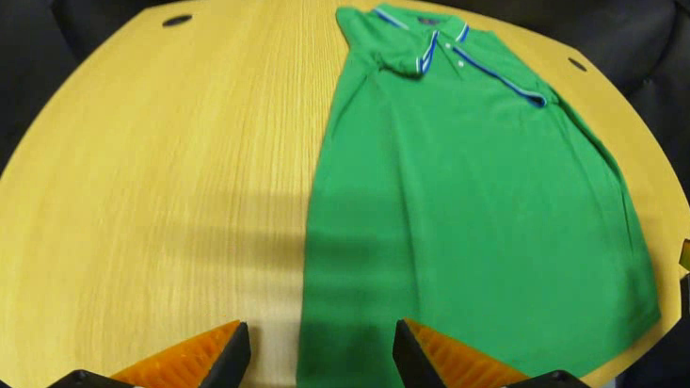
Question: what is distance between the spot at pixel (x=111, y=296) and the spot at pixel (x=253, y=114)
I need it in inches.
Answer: About 7.8 in

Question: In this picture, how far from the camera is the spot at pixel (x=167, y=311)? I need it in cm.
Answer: About 14.6 cm

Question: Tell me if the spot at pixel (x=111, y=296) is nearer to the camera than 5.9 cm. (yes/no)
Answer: No

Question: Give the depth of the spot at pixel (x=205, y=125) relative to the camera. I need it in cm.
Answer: About 23.1 cm

